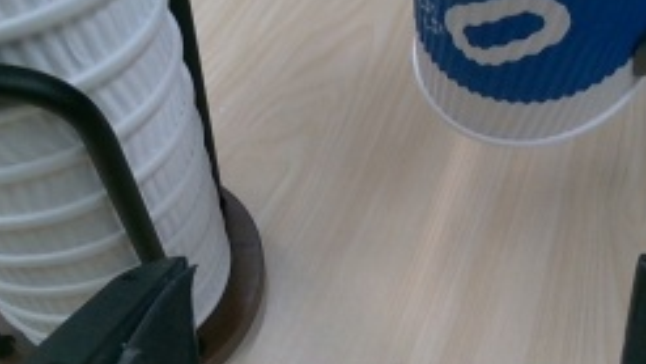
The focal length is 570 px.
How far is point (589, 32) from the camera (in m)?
0.131
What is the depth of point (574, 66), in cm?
14.0
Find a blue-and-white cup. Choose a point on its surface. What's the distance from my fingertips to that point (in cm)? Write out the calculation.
Where the fingertips would meet: at (408, 283), depth ≈ 11.2 cm
Blue-and-white cup: at (537, 9), depth ≈ 12.6 cm
Forward = object depth - fingertip depth = 12.6 - 11.2 = 1.4 cm
Right of the fingertips ≈ 3.0 cm
Down from the fingertips ≈ -6.1 cm
Total distance = sqrt(forward^2 + right^2 + down^2) = sqrt(1.4^2 + 3.0^2 + (-6.1)^2) = 6.9 cm
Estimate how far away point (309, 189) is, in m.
0.255
